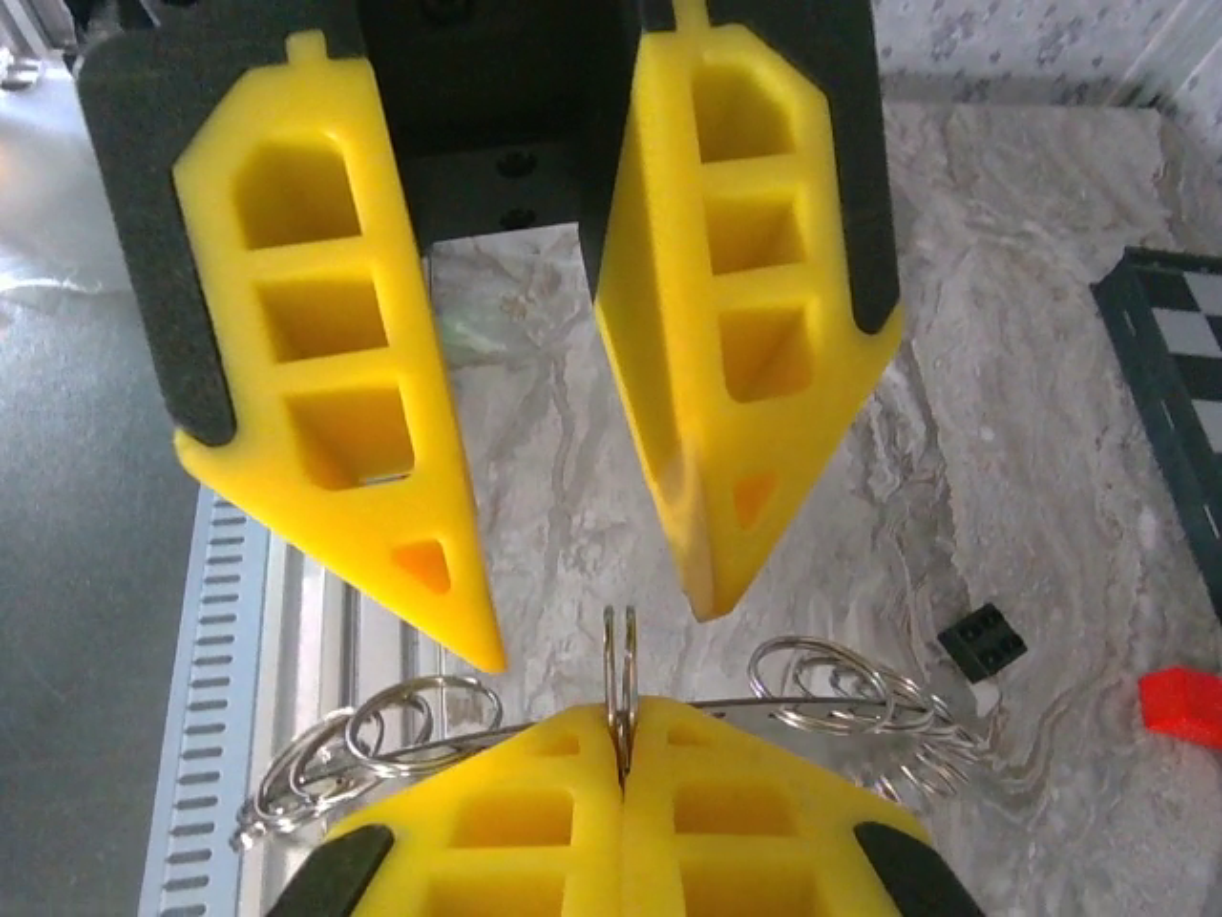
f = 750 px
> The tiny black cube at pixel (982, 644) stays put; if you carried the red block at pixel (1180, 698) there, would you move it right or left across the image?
left
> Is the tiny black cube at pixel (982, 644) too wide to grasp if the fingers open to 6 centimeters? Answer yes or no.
no
